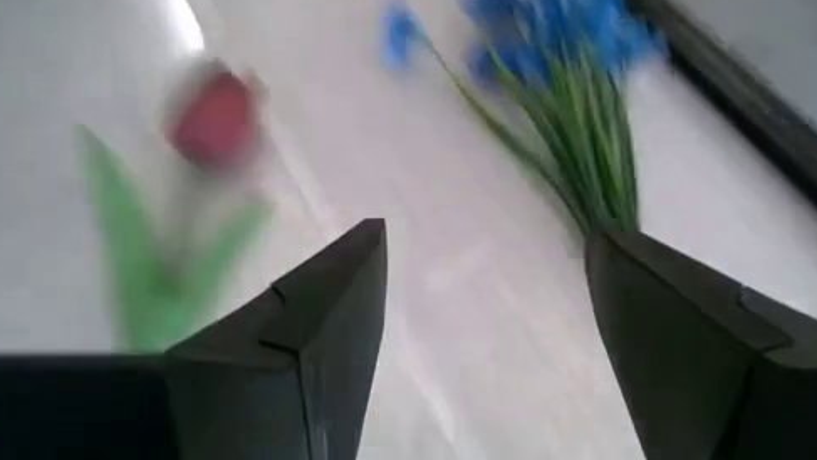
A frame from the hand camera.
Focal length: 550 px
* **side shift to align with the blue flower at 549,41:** Right: 52 mm.
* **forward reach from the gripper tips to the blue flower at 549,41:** 198 mm.
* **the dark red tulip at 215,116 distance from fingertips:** 167 mm.
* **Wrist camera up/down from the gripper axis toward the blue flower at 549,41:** Up.
